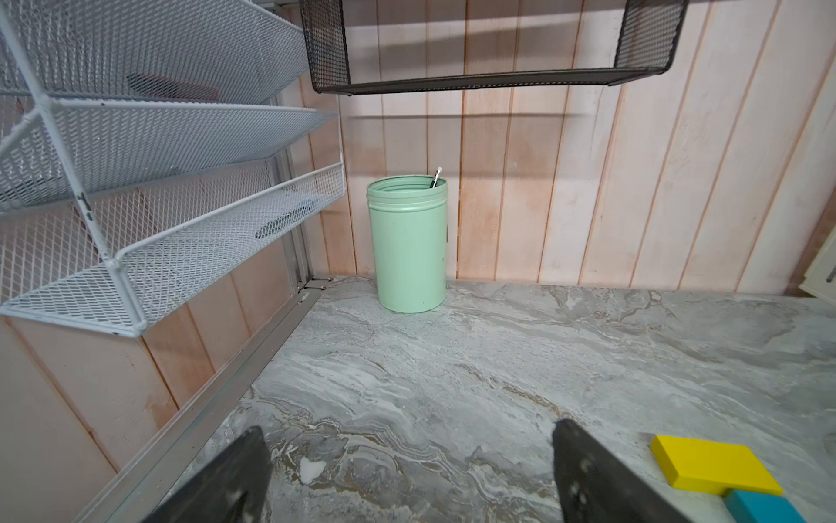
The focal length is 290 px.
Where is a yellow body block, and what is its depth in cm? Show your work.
Pixel: (709, 467)
Endpoints: (713, 494), (720, 443)
Span in pixels = √((720 − 713)² + (494 − 443)²) = 51 px
Real span ≈ 3.5 cm
Depth = focal length × real span / span in pixels = 290 × 3.5 / 51 = 19.9 cm
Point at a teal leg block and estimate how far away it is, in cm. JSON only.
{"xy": [753, 507], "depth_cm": 18.6}
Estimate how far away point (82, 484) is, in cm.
23.1
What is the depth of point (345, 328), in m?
0.39
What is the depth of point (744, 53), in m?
0.35
